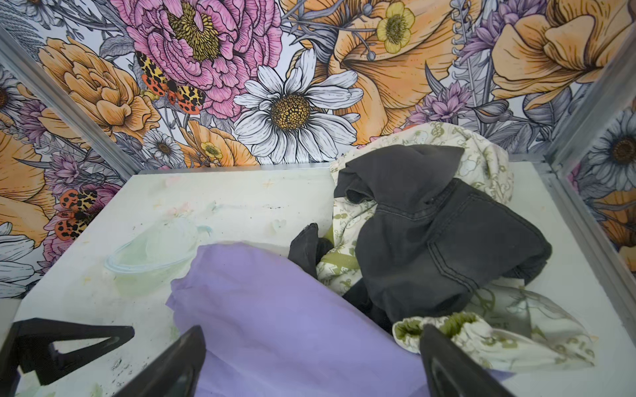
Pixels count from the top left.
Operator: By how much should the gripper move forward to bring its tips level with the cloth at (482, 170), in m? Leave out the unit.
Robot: 0.300
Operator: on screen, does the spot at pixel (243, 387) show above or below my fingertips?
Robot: below
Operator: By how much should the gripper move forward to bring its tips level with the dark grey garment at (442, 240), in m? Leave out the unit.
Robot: 0.164
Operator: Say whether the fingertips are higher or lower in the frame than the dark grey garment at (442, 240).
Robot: lower
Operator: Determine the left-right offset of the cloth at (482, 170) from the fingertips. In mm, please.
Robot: right: 293
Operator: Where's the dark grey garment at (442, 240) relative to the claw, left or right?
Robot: right
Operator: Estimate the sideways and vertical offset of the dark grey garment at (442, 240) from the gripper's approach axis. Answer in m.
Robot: right: 0.163, down: 0.066
